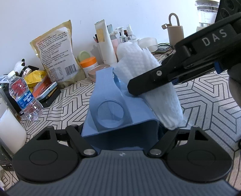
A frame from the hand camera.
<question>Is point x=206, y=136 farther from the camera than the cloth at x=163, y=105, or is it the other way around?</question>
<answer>cloth at x=163, y=105</answer>
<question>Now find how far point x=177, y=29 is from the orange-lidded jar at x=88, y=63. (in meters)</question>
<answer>0.378</answer>
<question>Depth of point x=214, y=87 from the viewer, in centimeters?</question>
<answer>17.7</answer>
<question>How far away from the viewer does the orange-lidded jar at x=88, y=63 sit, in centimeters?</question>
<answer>36.3</answer>
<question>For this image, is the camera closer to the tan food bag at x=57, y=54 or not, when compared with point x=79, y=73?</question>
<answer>Yep.</answer>
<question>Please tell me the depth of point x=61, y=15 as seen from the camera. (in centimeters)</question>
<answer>34.7</answer>
